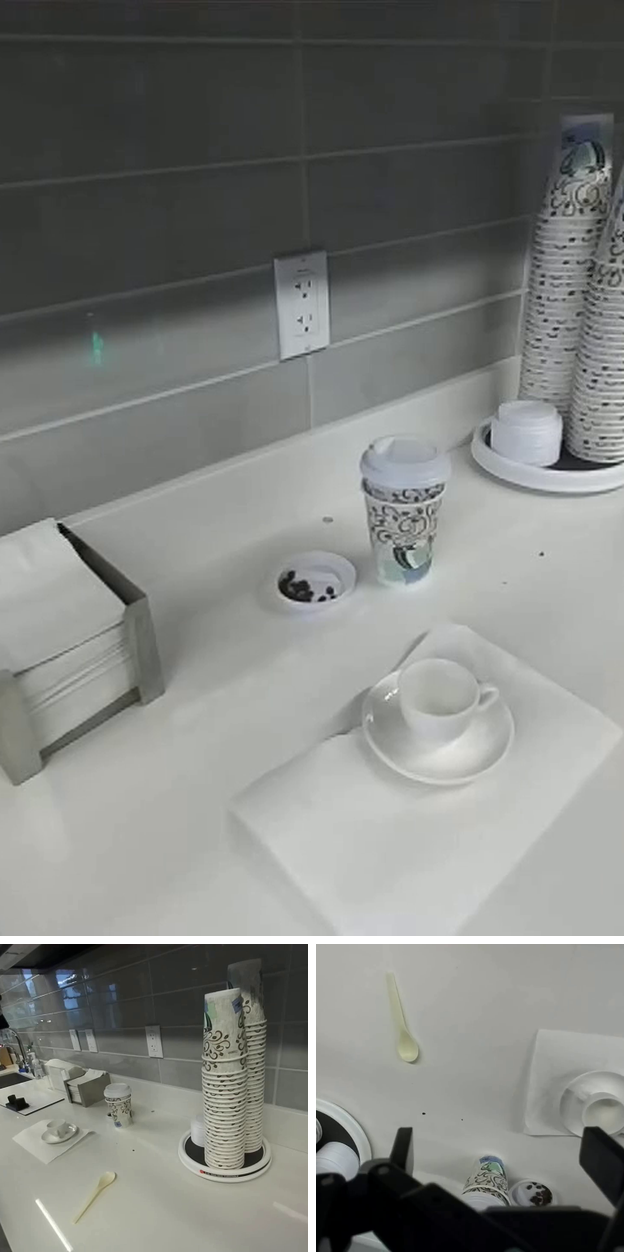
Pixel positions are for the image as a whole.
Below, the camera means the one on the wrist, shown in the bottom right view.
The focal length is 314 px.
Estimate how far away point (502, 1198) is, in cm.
48.2
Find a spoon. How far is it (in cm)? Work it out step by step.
Location: (401, 1023)
Endpoints: (387, 989), (412, 1063)
Span in pixels = √((412 − 387)² + (1063 − 989)²) = 78 px
Real span ≈ 12.7 cm
Depth = focal length × real span ÷ span in pixels = 314 × 12.7 ÷ 78 = 51.1 cm
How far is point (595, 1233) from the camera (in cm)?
8.7
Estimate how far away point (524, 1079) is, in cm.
52.0
